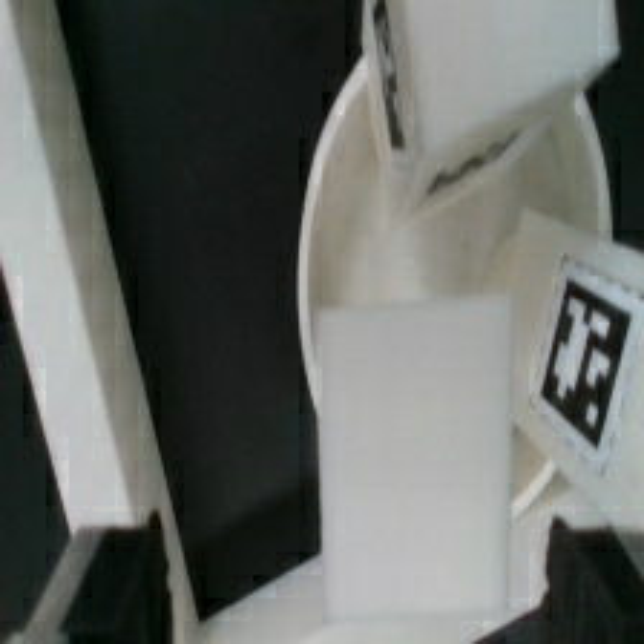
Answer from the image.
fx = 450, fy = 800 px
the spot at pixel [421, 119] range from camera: 7.9 centimeters
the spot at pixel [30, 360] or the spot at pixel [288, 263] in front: The spot at pixel [30, 360]
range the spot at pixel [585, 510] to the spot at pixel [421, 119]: 11.8 centimeters
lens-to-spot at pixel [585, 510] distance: 15.5 centimeters
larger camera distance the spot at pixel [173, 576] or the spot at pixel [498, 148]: The spot at pixel [173, 576]
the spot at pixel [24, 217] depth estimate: 13.6 centimeters
